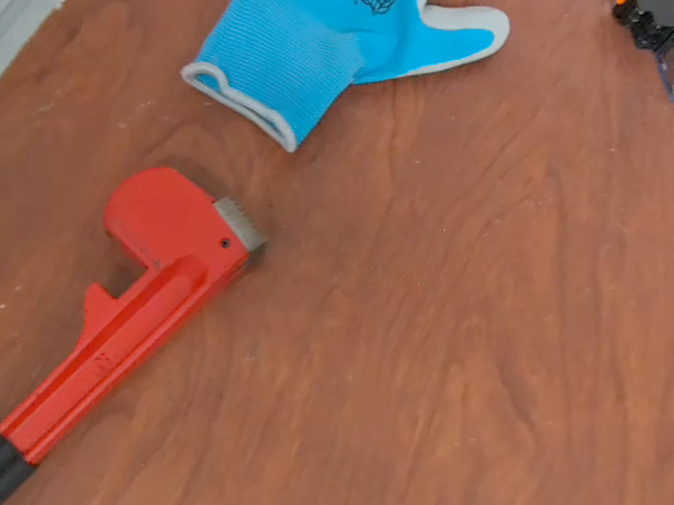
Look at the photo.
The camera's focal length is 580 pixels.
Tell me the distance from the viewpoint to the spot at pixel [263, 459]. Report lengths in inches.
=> roughly 9.8 in
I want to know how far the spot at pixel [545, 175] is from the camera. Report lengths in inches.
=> roughly 12.1 in
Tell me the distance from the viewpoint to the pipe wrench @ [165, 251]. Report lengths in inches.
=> roughly 9.8 in
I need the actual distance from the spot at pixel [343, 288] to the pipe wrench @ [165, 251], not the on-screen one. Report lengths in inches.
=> roughly 3.1 in
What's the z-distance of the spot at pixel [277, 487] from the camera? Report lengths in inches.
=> roughly 9.7 in
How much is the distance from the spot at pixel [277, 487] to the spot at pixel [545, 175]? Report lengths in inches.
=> roughly 7.9 in
